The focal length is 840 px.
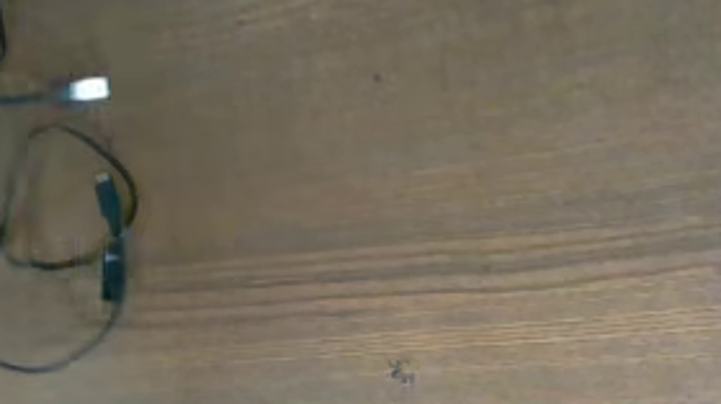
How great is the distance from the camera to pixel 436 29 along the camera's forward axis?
46.2cm

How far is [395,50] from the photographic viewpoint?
1.542 feet

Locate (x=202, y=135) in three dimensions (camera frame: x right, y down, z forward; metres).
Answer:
(-0.098, -0.041, 0.512)

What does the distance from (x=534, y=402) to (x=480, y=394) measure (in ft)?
0.09

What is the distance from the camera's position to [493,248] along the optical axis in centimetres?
44.3

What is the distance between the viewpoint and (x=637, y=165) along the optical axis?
1.378ft

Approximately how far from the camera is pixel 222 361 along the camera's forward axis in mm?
498

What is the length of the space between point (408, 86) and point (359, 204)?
2.78 inches

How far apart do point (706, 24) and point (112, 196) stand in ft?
1.17

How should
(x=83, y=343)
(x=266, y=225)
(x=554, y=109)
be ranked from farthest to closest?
(x=83, y=343)
(x=266, y=225)
(x=554, y=109)

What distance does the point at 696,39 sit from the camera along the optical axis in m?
0.41

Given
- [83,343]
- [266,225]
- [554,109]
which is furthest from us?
[83,343]

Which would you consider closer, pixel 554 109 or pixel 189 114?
pixel 554 109

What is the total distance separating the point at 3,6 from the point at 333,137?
274mm

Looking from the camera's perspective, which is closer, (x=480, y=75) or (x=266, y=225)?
(x=480, y=75)

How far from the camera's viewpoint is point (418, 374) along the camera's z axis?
1.487 ft

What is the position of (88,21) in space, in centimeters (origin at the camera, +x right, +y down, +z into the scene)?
(-18.0, -11.9, 55.0)

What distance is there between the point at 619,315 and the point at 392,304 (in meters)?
0.12

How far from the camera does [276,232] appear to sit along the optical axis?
1.605 ft

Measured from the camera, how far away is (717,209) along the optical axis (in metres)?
0.41

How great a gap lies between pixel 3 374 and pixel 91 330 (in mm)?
84

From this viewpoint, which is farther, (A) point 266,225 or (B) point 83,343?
(B) point 83,343

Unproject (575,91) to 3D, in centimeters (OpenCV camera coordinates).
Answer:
(10.8, -5.5, 43.3)
